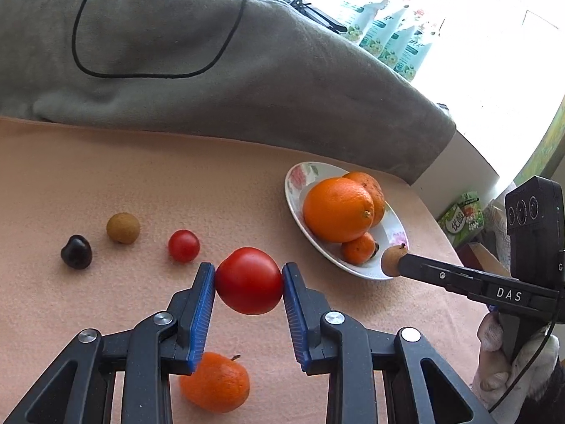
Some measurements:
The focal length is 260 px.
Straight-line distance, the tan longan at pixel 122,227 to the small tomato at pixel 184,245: 50 mm.
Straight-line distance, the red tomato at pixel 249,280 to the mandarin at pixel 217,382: 63 mm.
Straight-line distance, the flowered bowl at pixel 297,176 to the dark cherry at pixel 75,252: 246 mm.
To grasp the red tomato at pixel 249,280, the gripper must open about 33 mm.
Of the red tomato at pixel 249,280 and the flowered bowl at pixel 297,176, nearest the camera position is the red tomato.
